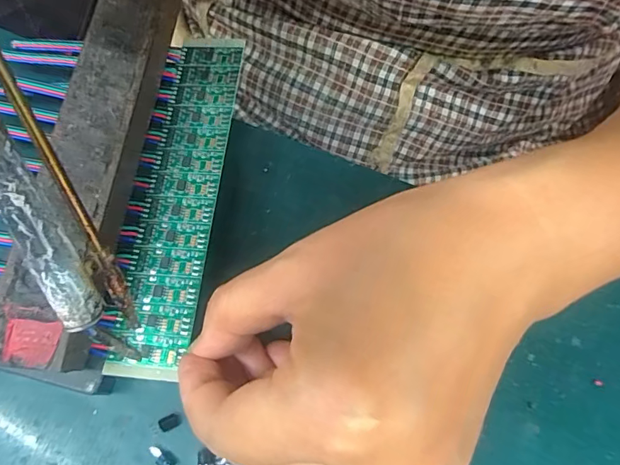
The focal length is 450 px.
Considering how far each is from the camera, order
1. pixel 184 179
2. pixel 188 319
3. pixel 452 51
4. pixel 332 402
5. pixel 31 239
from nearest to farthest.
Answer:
1. pixel 332 402
2. pixel 31 239
3. pixel 188 319
4. pixel 184 179
5. pixel 452 51

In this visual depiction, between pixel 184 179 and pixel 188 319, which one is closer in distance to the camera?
pixel 188 319

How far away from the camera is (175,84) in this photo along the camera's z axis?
0.224m

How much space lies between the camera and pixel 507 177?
0.138 metres

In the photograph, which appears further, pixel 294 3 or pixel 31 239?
pixel 294 3

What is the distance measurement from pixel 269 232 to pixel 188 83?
0.084 metres

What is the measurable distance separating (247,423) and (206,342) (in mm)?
50

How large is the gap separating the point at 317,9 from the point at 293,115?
64 mm

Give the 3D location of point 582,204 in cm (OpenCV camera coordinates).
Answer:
(8.4, -0.9, 14.0)

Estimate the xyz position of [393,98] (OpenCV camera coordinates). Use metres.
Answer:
(0.050, -0.081, 0.274)

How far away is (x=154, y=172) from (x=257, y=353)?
9.4 cm

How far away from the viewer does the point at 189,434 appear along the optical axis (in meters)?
0.183

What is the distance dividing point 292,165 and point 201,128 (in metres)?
0.047

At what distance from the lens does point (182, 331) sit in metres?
0.179

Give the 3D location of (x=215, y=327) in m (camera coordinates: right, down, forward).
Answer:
(-0.032, 0.033, 0.156)

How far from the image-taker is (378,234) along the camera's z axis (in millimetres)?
129

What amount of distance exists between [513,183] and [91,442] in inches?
7.25

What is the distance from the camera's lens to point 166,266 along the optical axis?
0.621 feet

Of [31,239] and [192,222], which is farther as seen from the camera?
[192,222]

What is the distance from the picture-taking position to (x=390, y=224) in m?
0.131

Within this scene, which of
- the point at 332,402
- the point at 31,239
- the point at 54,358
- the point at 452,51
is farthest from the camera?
the point at 452,51

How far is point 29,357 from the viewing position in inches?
6.19

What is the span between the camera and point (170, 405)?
0.190 meters
